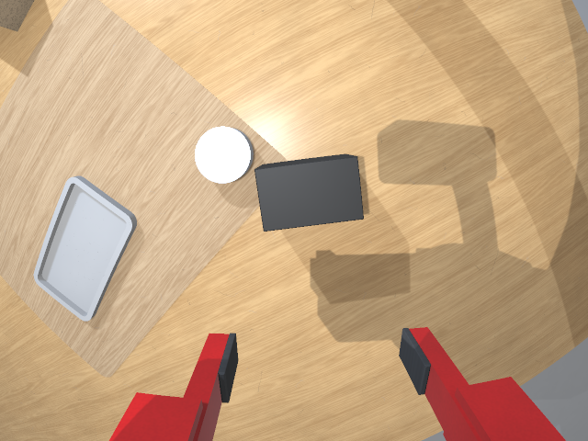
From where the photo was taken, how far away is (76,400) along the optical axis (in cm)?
45.9

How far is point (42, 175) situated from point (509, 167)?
589 millimetres

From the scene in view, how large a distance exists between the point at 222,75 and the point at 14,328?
0.507 meters

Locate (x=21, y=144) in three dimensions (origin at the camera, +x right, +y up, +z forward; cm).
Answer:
(-36.4, 10.2, 37.1)

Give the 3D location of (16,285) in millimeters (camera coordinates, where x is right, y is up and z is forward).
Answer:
(-417, -98, 415)

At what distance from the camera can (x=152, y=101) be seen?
14.29 inches

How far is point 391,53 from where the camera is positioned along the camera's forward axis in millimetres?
351

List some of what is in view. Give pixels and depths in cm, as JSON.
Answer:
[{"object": "cylinder", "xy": [223, 154], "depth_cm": 35.2}, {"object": "tray", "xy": [83, 247], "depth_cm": 39.7}, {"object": "box", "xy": [309, 192], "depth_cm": 30.6}]

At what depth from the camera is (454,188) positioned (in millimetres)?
382

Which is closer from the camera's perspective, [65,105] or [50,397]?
[65,105]

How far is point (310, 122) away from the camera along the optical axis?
369mm

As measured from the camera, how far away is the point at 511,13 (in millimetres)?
334

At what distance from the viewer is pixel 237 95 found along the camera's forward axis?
36.3cm

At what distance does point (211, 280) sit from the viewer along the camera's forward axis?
0.408m

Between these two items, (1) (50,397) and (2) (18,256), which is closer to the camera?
(2) (18,256)

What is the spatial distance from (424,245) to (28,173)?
51.6cm

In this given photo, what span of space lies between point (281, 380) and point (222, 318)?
0.386 feet
